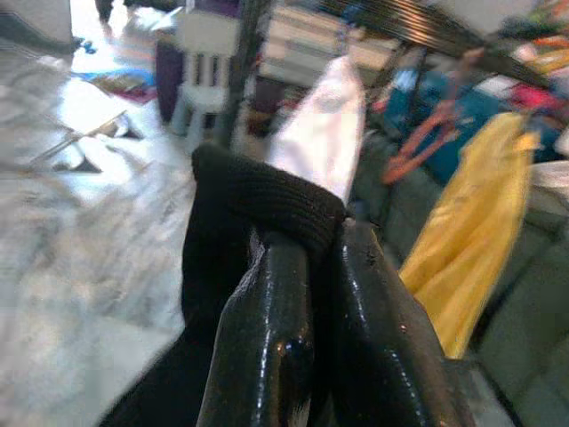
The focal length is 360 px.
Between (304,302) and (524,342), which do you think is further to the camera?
(524,342)

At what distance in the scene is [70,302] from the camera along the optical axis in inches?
38.27

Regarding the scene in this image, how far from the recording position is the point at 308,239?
0.081m

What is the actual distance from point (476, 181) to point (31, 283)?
3.774 ft

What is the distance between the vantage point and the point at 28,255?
106.0cm

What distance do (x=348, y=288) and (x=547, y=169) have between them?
119.3 cm

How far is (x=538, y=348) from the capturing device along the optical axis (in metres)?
0.933

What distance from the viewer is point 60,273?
1.040 metres

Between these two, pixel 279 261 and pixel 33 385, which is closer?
pixel 279 261

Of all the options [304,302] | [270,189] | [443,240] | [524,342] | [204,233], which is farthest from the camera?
[524,342]

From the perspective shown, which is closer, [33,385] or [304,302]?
[304,302]

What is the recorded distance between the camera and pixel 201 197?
0.102 m

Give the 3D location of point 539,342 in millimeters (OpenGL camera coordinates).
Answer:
(659, -335, -933)

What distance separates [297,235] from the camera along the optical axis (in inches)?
3.18

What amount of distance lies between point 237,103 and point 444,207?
65.7 cm

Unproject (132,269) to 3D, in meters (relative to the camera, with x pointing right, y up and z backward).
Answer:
(-0.478, -0.176, -1.120)

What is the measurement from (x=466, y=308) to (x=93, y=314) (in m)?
0.905

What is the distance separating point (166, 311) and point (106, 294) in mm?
177

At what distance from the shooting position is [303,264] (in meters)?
0.072

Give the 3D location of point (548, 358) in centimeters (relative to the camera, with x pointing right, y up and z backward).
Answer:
(65.1, -36.2, -89.2)

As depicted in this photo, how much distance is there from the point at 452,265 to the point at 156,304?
79.0cm

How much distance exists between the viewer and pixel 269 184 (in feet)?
0.282

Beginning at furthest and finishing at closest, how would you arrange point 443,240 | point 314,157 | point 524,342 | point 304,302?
1. point 524,342
2. point 443,240
3. point 314,157
4. point 304,302
